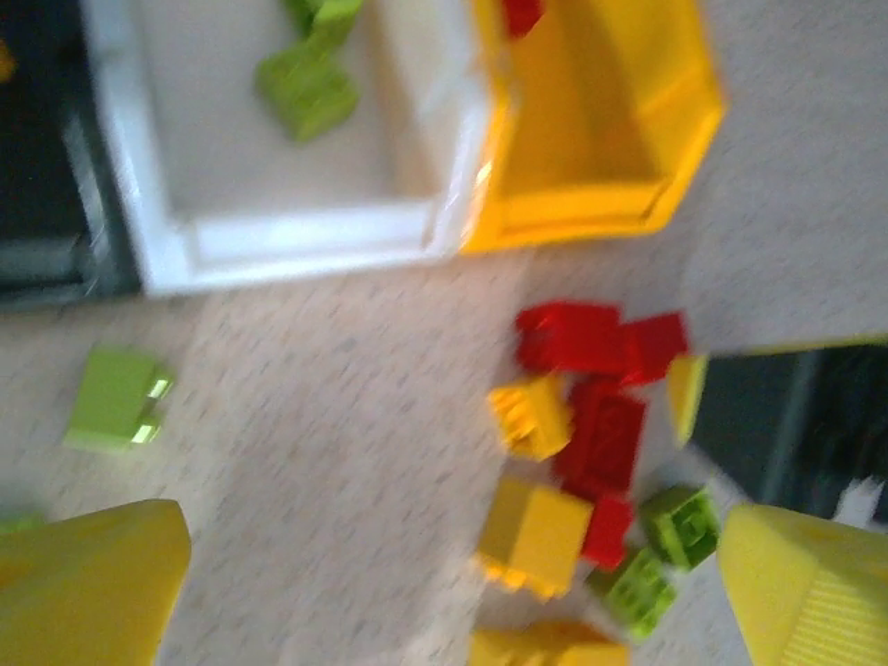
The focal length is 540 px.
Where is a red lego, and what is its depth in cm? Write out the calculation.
Position in the image: (569, 336)
Opposite edges: (521, 335), (623, 341)
Size in pixels = sqrt((623 - 521)^2 + (341 - 335)^2) = 102 px
Actual size: about 4.9 cm
Depth = focal length * actual size / size in pixels = 540 * 4.9 / 102 = 25.9 cm
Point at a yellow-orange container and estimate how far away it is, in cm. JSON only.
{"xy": [597, 151], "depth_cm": 30.1}
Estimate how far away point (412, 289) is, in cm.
25.5
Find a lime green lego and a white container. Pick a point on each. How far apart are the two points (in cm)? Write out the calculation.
Lime green lego: pixel (125, 382), depth: about 17.8 cm
White container: pixel (307, 222), depth: about 19.6 cm
Difference across the image: about 7.9 cm
Depth difference = 19.6 - 17.8 = 1.8 cm
Distance = sqrt(difference across the image^2 + depth difference^2) = sqrt(7.9^2 + 1.8^2) = 8.1 cm
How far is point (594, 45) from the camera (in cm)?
29.2
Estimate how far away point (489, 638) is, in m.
0.236
